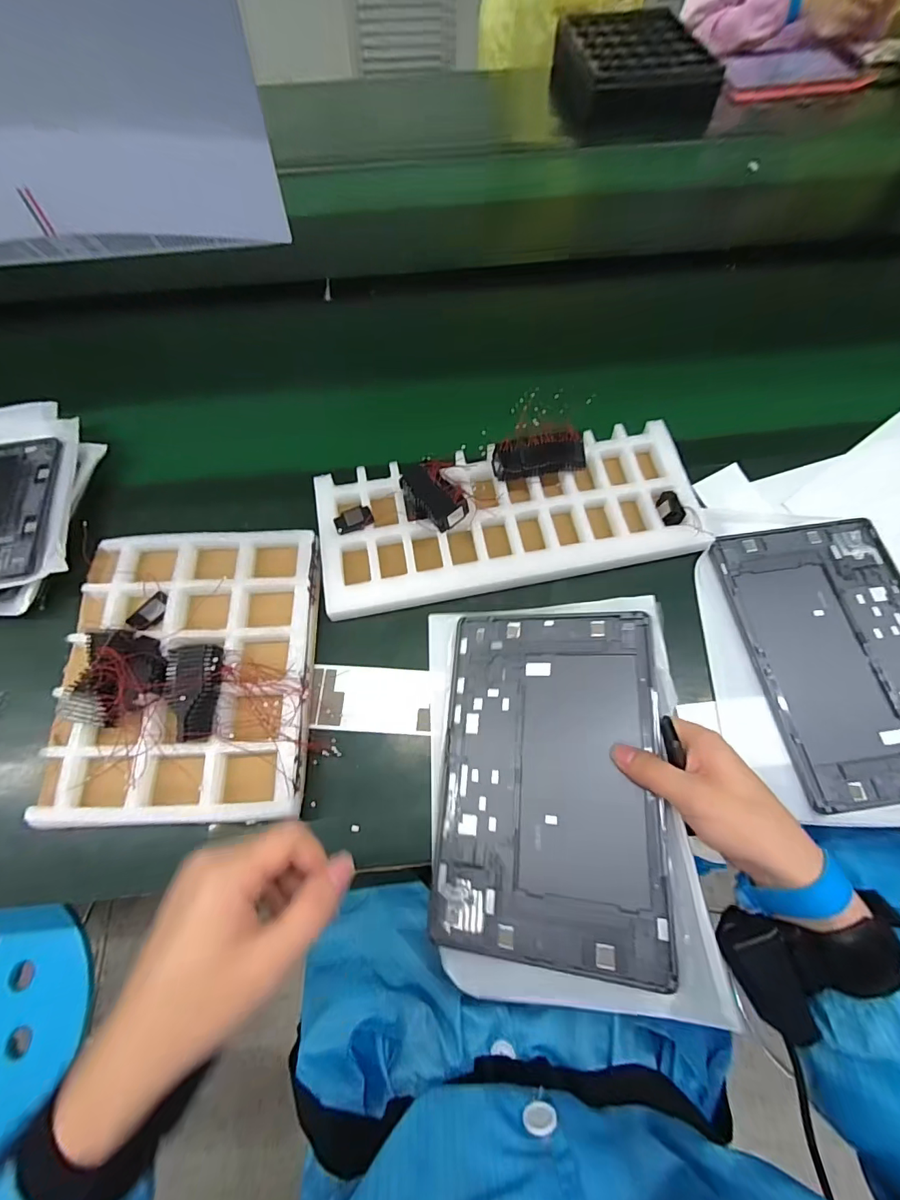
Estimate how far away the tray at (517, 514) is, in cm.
47.6
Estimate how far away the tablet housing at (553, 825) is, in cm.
36.8
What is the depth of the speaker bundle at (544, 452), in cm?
47.5
